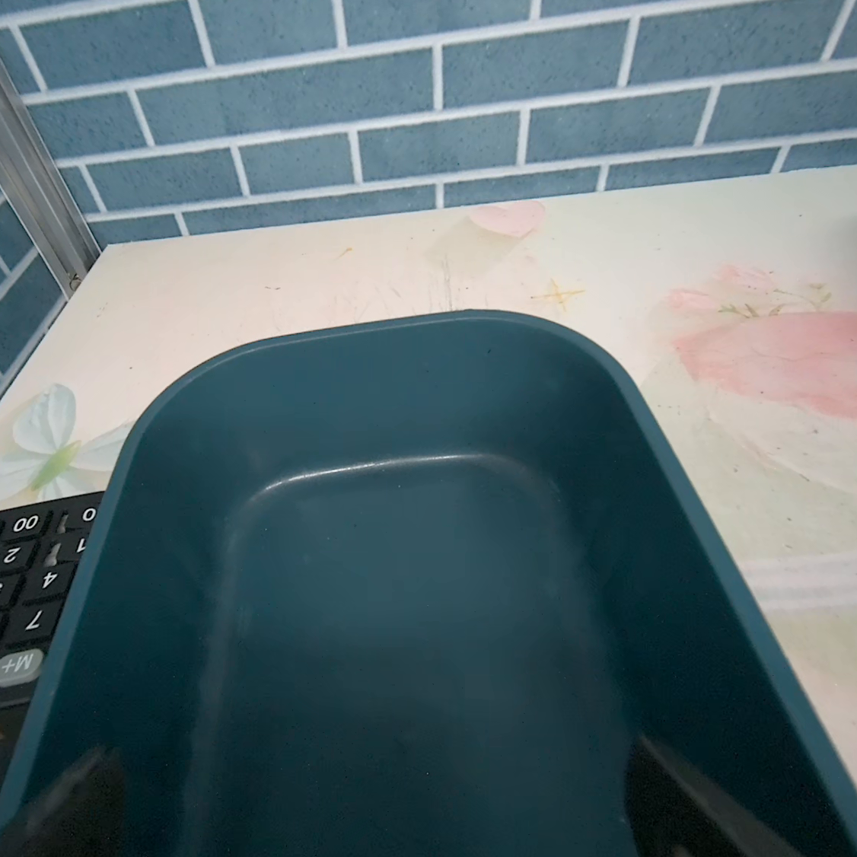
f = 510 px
(1) The teal tub at (374, 346) — how far ahead of the fingertips along the approach axis? A rough figure will do. Tell me briefly.
Solution: The teal tub at (374, 346): 0.13 metres.
(2) Vertically, in the gripper's view, how far is the teal tub at (374, 346) from the jaws' center line? A rough figure will do. Tell me briefly.
Solution: 0.03 metres up in the tool frame.
